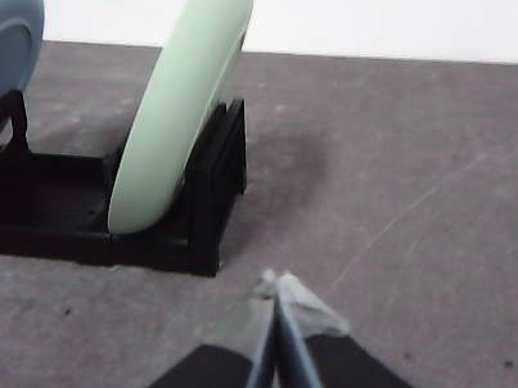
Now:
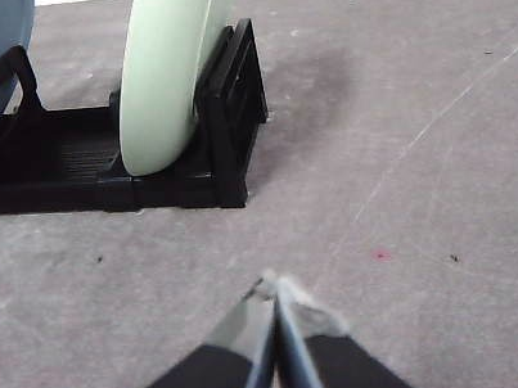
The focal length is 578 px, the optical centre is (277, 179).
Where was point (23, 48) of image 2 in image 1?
[21, 92]
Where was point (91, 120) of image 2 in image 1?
[77, 169]
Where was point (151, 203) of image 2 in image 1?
[124, 261]
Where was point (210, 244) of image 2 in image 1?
[178, 310]
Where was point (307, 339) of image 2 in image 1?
on the gripper
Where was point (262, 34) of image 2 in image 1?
[249, 104]
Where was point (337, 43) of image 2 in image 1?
[318, 125]
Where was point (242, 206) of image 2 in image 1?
[212, 275]
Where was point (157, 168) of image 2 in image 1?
[138, 229]
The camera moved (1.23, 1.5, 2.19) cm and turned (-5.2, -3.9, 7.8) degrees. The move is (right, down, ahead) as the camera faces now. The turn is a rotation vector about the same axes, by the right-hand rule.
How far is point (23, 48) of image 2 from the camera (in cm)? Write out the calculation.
Same point in image 1: (21, 92)
Lens distortion: small
Corrected for the turn = (21, 92) rotated by (5.2, 3.9, -7.8) degrees = (51, 74)
Disparity in x = 51 - 23 = 28 px
Pixels from centre = 51 - 277 = -226 px
Depth = (focal length × move right - pixels from centre × move ahead) / disparity = (578 × 1.23 - (-226) × 2.19) / 28 = (710.94 - (-494.94)) / 28 = 1205.88 / 28 = 43.1 cm
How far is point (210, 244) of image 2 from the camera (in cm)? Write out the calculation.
Same point in image 1: (178, 310)
Lens distortion: small
Corrected for the turn = (178, 310) rotated by (5.2, 3.9, -7.8) degrees = (234, 264)
Disparity in x = 234 - 210 = 24 px
Pixels from centre = 234 - 277 = -43 px
Depth = (focal length × move right - pixels from centre × move ahead) / disparity = (578 × 1.23 - (-43) × 2.19) / 24 = (710.94 - (-94.17)) / 24 = 805.11 / 24 = 33.5 cm
